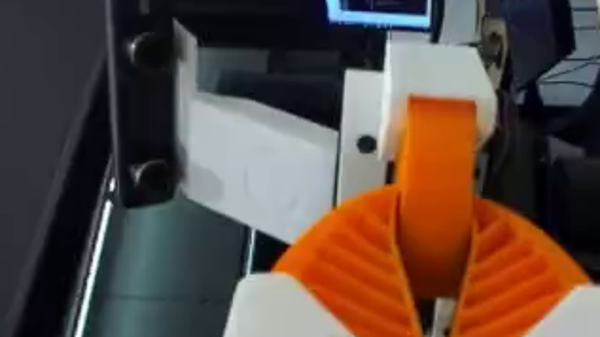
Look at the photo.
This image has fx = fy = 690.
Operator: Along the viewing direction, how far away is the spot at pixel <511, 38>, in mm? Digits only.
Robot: 1064
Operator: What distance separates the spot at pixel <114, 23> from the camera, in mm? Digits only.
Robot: 312
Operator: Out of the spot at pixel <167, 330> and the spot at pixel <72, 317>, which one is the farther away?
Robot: spot at pixel <167, 330>
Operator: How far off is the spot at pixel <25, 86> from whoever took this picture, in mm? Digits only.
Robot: 3011
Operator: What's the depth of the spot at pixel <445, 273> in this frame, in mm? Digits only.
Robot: 153
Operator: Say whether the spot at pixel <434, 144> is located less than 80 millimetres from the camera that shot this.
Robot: No.
